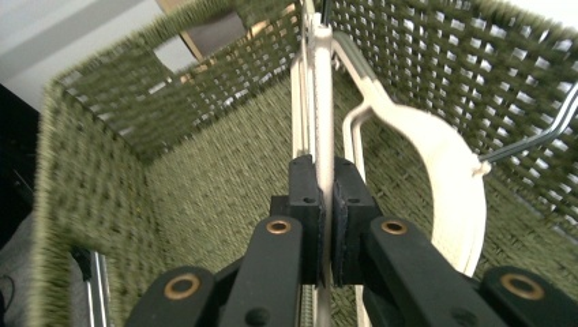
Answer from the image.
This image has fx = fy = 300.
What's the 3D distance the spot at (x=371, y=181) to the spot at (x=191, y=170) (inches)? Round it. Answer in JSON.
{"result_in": 7}

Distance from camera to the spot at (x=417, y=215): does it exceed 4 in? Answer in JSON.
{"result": true}

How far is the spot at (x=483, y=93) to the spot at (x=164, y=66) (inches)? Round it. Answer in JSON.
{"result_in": 10}

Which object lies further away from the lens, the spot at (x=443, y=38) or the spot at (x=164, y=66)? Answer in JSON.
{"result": "spot at (x=164, y=66)"}

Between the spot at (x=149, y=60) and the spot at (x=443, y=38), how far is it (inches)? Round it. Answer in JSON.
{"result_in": 9}

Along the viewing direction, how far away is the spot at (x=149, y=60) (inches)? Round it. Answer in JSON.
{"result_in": 10}

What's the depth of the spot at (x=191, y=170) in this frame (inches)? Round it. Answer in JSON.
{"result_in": 12}

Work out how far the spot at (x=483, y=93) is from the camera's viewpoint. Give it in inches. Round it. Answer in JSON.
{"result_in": 7}

